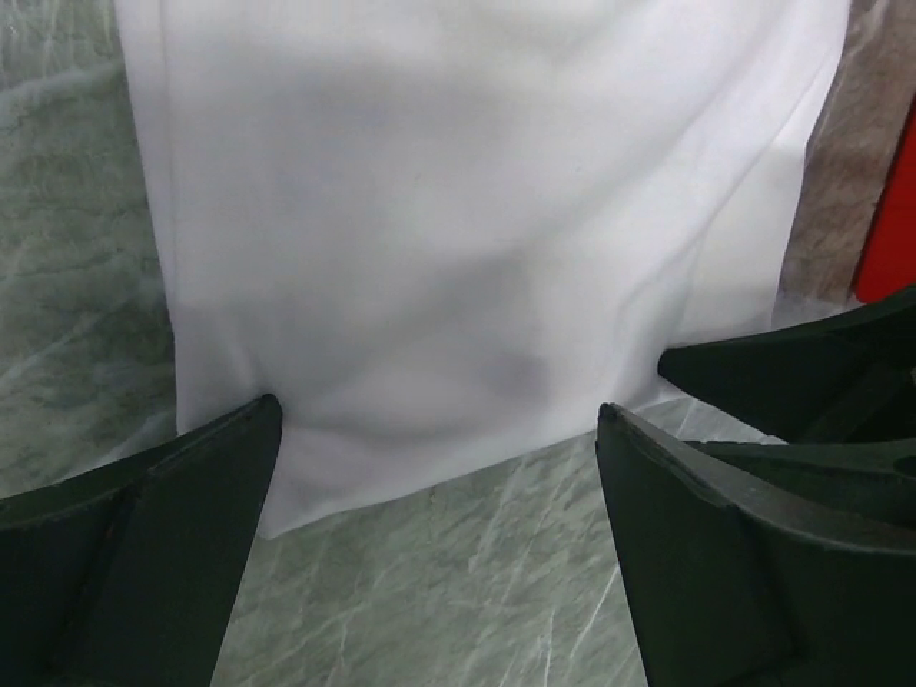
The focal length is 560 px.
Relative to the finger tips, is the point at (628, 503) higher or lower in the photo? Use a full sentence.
The point at (628, 503) is lower in the photo.

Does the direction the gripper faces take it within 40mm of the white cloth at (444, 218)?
yes

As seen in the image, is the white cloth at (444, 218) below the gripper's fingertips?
No.

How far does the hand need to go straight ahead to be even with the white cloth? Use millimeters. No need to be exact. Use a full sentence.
Moving straight along its axis, the tool tip reaches the level of the white cloth after 45mm.

